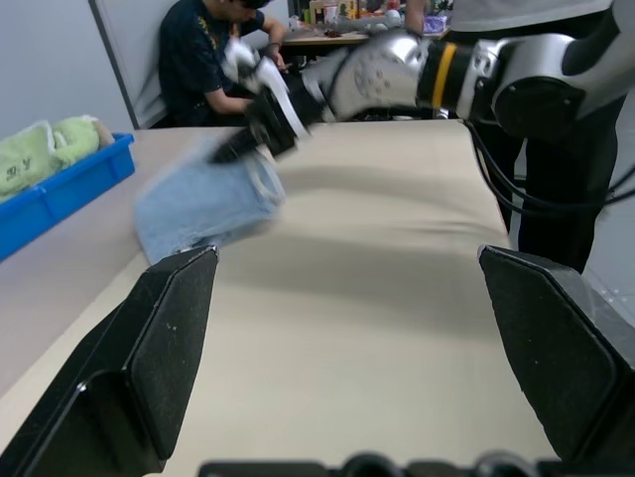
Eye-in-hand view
(1) checking depth order, point [147, 198] or point [545, 103] nearer the camera?
1. point [147, 198]
2. point [545, 103]
Solution: 2
(2) depth of point [386, 223]
1. 49.1 inches
2. 16.2 inches
3. 33.9 inches
4. 23.4 inches
Solution: 2
(3) What's the distance to point [257, 219] from the camera position?
1. 16.2 inches
2. 4.4 inches
3. 2.3 inches
4. 8.5 inches
Solution: 1
(4) Length of the straight line joining point [386, 223] and point [153, 330]?
1. 26.8 inches
2. 7.6 inches
3. 14.2 inches
4. 4.0 inches
Solution: 3
(5) How far is point [153, 330] from me, looking through this camera?
1. 1.5 inches
2. 2.6 inches
Solution: 2
